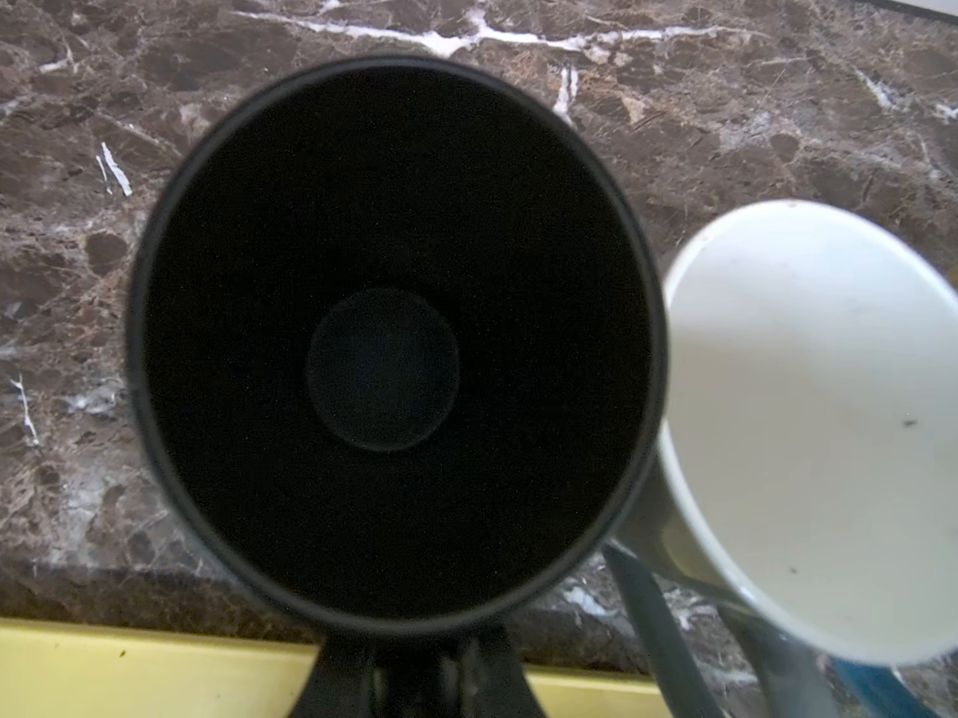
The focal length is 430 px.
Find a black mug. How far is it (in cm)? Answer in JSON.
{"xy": [399, 335], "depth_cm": 15.2}
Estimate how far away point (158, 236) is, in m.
0.066
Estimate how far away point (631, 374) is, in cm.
7.9
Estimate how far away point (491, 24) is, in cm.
22.6
